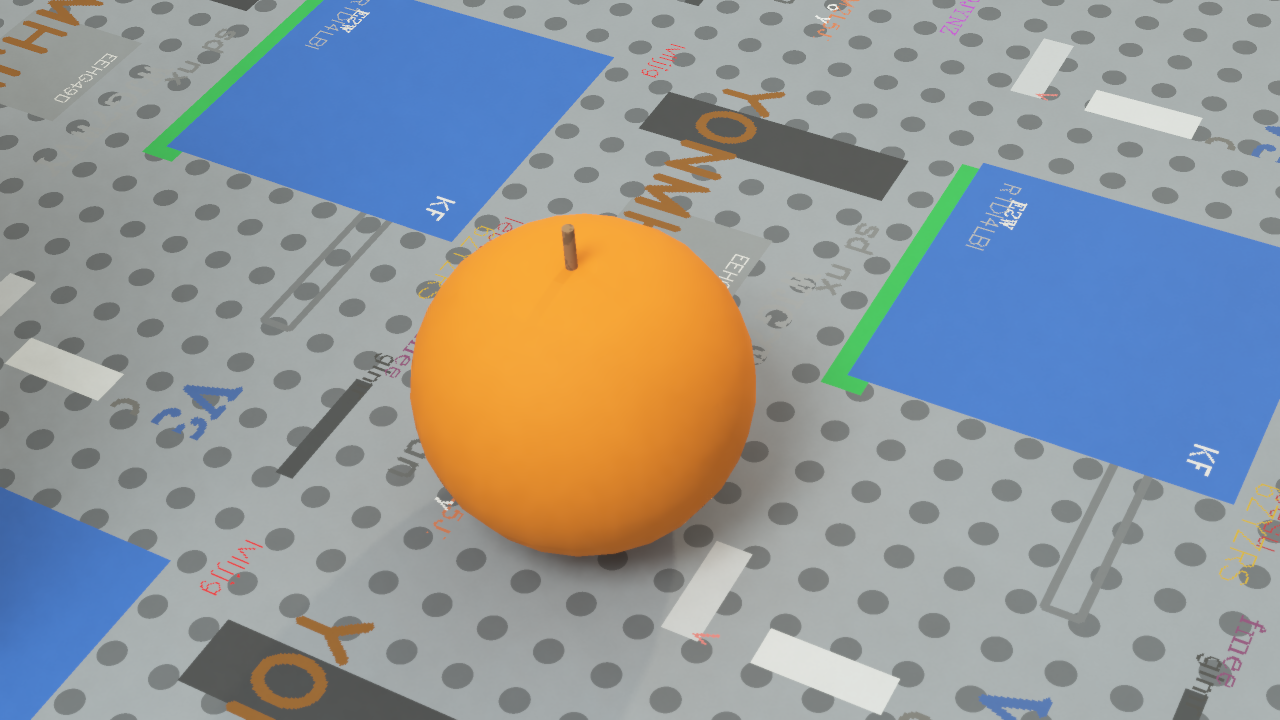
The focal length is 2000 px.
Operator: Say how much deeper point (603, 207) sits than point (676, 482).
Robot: 11.5 cm
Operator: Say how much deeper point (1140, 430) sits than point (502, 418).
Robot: 6.0 cm
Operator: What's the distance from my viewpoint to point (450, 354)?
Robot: 39.6 cm
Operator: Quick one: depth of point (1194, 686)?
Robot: 39.9 cm
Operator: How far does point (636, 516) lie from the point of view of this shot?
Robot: 39.8 cm
